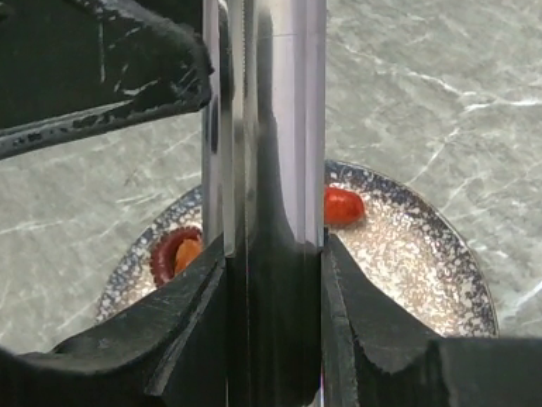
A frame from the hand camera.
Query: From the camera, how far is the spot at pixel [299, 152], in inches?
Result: About 4.5in
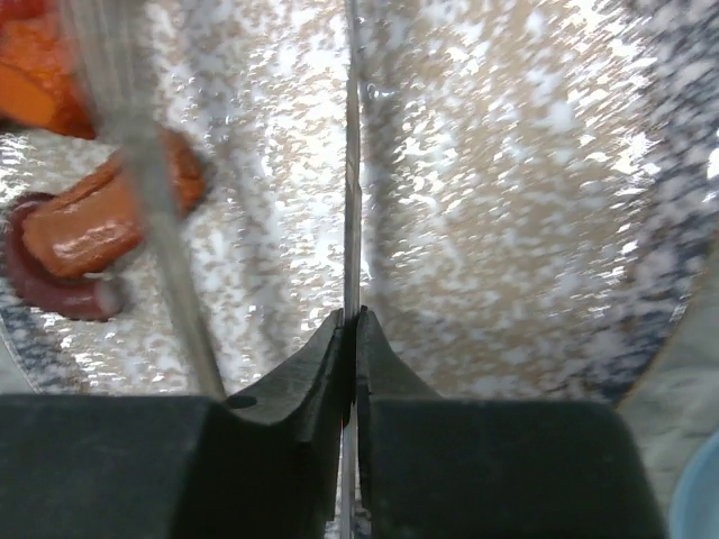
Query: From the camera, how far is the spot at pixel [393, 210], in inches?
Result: About 6.0in
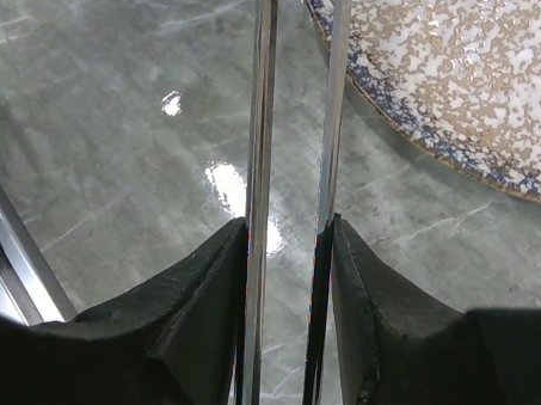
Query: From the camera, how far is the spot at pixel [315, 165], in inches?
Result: About 8.6in
